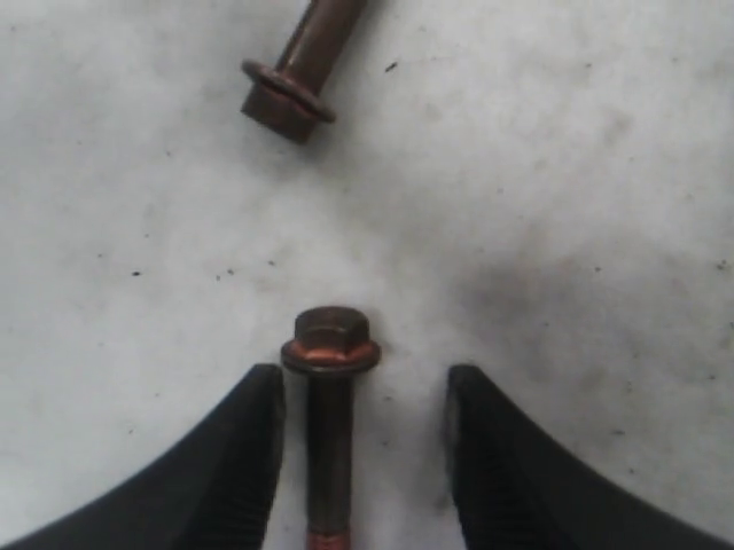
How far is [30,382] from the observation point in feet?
0.447

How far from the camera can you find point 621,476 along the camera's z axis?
0.121 metres

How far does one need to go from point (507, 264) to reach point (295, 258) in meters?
0.046

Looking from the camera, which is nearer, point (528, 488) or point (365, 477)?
point (528, 488)

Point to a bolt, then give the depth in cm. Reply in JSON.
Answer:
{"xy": [330, 434], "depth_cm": 11.8}

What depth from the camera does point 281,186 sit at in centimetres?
12.3

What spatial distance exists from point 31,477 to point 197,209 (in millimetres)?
80

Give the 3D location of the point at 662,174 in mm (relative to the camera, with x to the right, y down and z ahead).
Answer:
(59, -15, 114)

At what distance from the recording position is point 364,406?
0.127 meters

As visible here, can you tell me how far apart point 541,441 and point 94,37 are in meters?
0.122

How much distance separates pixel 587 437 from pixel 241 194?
0.301 ft

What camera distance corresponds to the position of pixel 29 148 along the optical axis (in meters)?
0.130

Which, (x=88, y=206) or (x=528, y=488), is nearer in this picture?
(x=528, y=488)

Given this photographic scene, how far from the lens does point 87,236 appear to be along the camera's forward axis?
0.130 m

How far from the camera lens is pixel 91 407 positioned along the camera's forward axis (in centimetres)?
13.5

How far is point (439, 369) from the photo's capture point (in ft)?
0.406

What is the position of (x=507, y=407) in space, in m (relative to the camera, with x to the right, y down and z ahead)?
(0.024, 0.027, 0.097)
